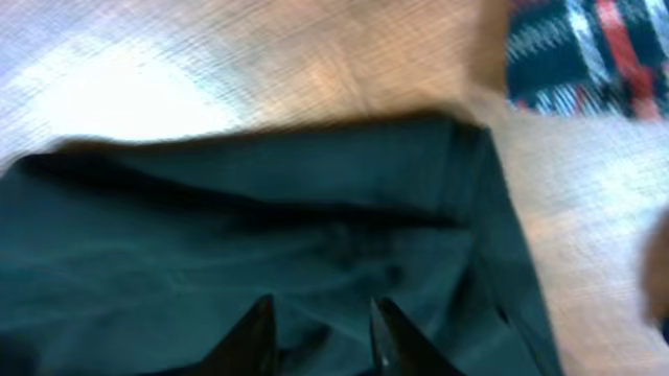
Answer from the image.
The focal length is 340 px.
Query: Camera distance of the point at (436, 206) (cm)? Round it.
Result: approx. 13 centimetres
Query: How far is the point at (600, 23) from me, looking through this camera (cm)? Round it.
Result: approx. 9 centimetres
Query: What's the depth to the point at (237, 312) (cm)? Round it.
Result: approx. 17 centimetres
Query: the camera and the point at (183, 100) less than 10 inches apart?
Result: yes
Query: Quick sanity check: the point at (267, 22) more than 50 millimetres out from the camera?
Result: yes
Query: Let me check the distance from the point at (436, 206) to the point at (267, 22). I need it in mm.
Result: approx. 91 millimetres
